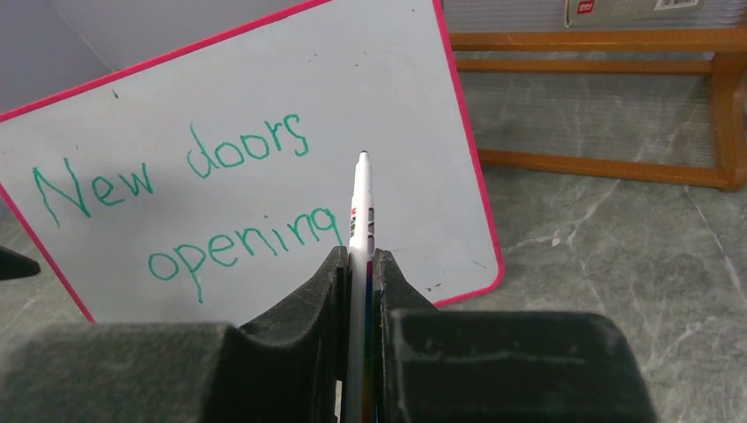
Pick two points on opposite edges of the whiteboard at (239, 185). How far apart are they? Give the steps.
Physical size: about 41.9 cm
Edge pixels: (32, 236), (470, 130)
Size in pixels = sqrt((470 - 32)^2 + (236 - 130)^2) = 451 px
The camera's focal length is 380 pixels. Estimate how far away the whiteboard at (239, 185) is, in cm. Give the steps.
Distance from the camera = focal length * physical size / size in pixels = 380 * 41.9 / 451 = 35.3 cm
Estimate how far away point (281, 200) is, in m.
0.350
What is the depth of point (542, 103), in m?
0.526
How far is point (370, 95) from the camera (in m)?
0.319
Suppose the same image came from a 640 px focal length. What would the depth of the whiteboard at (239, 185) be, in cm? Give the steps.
Distance from the camera = focal length * physical size / size in pixels = 640 * 41.9 / 451 = 59.5 cm
